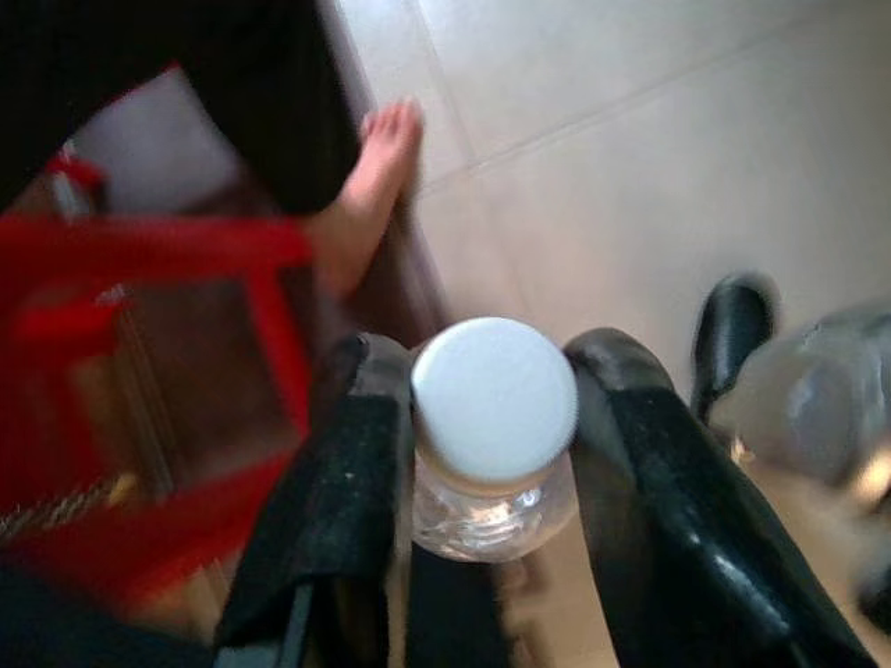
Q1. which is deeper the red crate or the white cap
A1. The red crate.

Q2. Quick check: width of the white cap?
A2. Approx. 2.5 cm.

